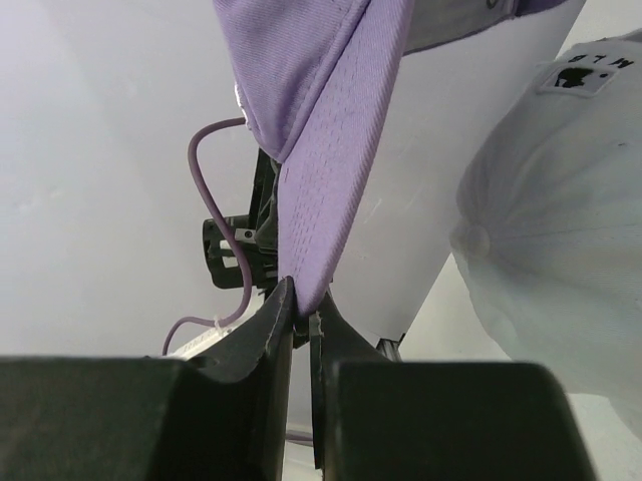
Question: If I'm looking through this camera, how far away is the spot at pixel <228, 269>?
Answer: ~391 mm.

Question: If I'm looking through this camera, how far away is the white hat seen at <557, 261>?
Answer: ~157 mm.

Question: If I'm looking through this camera, how far away is the spot at pixel <313, 278>?
Answer: ~120 mm.

Question: If I'm looking through this camera, how far away is the spot at pixel <588, 215>?
Answer: ~147 mm.

Question: If I'm looking through this camera, how far away is the lavender fabric seen at <331, 170>?
Answer: ~122 mm.

